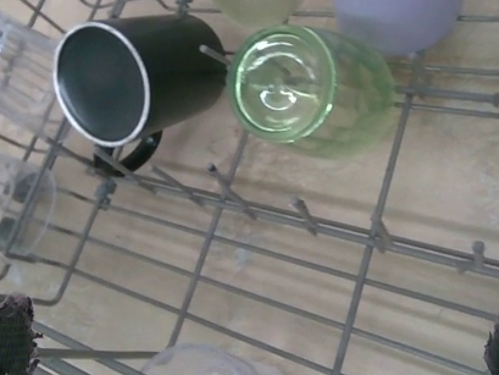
Prompt: If the black mug and the green cup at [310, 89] exchange spots in this image, where does the black mug sit relative to the green cup, right or left?
Response: right

Prompt: If the black mug is towed to the left on screen, is it being pulled toward the green cup?
Response: no

